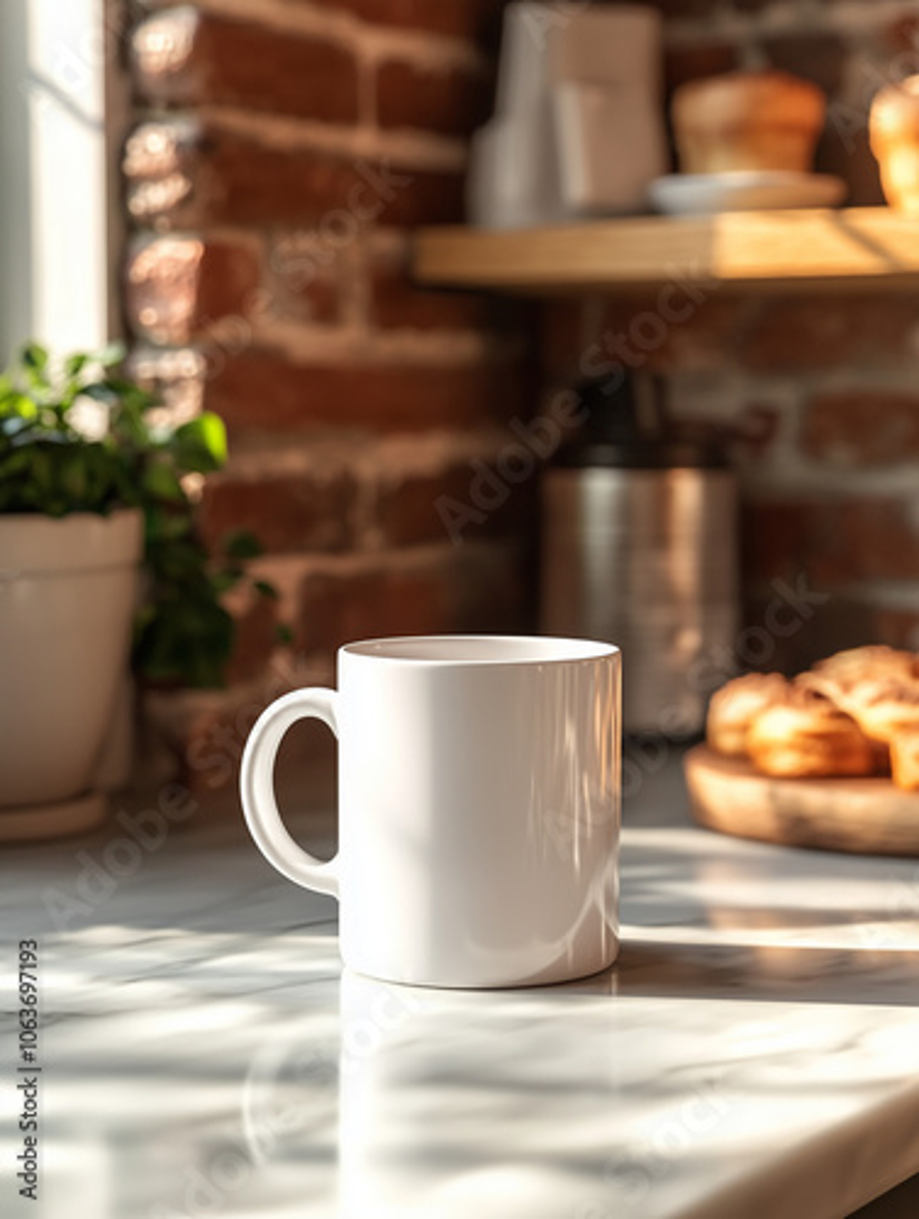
Question: How far back from the lens is the metal canister?
Answer: Depth: 1.48 metres.

Question: how long is the metal canister actually, not in the image
Answer: Maybe 0.17 metres.

Question: I'd like to know the width of the metal canister.
Answer: 0.09 metres or so.

